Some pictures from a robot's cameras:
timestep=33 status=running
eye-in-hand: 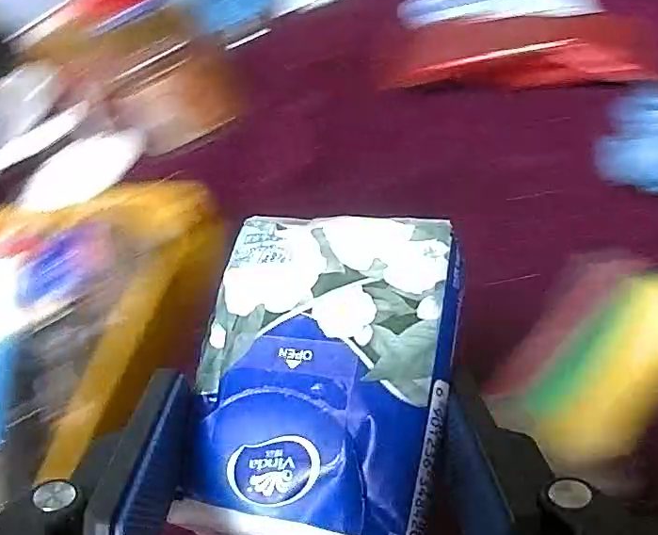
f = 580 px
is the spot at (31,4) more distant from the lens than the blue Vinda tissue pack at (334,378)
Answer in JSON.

{"result": true}

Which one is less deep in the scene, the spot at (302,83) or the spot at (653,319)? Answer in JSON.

{"result": "spot at (653,319)"}

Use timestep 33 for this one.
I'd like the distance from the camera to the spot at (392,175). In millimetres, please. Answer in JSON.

{"result_mm": 330}

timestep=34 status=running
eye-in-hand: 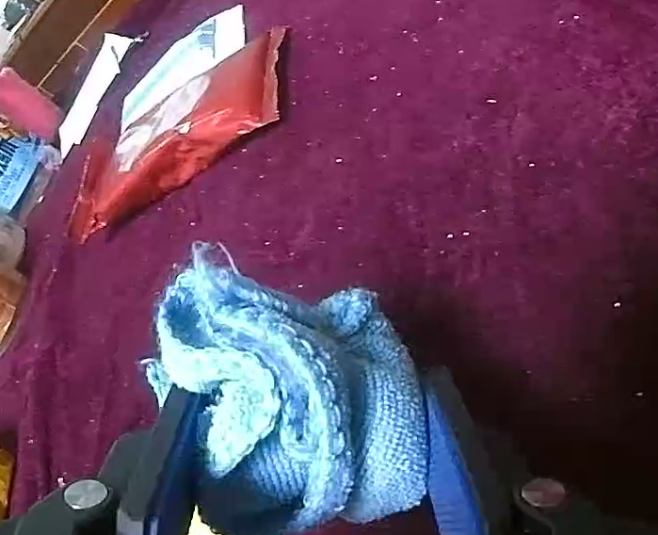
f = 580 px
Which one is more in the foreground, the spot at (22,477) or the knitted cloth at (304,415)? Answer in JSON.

{"result": "knitted cloth at (304,415)"}

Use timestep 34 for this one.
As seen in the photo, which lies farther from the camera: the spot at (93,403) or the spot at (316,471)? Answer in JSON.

{"result": "spot at (93,403)"}

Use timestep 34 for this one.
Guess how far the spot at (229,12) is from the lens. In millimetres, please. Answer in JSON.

{"result_mm": 387}

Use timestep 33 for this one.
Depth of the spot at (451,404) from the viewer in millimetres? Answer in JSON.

{"result_mm": 106}

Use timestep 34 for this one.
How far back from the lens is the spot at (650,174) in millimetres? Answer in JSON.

{"result_mm": 134}

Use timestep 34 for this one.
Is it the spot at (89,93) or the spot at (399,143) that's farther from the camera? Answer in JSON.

{"result": "spot at (89,93)"}

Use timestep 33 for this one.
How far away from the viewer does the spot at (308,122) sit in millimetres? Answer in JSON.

{"result_mm": 396}

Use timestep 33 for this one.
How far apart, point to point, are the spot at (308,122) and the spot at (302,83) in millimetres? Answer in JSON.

{"result_mm": 61}

